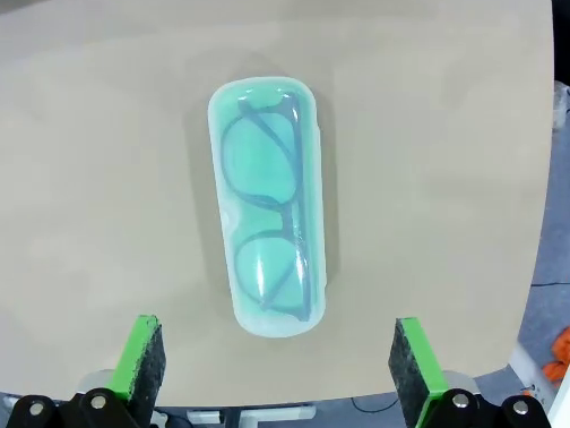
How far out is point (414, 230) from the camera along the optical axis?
27.3 cm

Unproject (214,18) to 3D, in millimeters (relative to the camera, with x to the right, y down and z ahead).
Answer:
(-42, -117, 224)

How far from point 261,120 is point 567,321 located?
1678mm

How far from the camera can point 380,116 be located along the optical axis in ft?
0.809

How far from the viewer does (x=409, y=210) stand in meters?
0.268

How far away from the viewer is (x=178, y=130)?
0.804ft

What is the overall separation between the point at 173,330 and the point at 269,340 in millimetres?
74

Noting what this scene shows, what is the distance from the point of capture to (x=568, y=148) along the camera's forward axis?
3.679 feet

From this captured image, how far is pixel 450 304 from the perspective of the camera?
0.966 ft

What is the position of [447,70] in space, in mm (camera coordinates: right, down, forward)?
(103, -92, 237)

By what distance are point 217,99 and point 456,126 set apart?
0.501ft

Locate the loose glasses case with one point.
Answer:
(268, 207)

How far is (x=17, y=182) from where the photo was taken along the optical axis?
9.84 inches

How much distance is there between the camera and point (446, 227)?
0.273 meters

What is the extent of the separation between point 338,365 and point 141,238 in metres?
0.180

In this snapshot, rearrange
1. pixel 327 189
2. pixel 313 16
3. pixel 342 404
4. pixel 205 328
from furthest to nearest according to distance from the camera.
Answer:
pixel 342 404 → pixel 205 328 → pixel 327 189 → pixel 313 16

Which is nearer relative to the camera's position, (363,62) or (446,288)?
(363,62)

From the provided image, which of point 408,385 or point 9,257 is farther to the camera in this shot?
point 9,257
